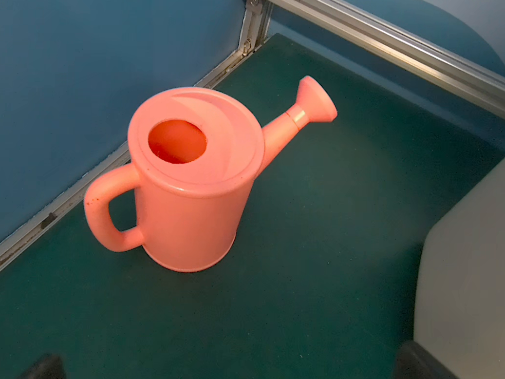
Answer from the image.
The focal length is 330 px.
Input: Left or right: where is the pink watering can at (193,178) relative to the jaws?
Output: Left
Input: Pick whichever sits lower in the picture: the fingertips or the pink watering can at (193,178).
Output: The fingertips
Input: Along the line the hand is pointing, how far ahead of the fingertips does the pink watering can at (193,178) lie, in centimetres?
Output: ~12.4 centimetres
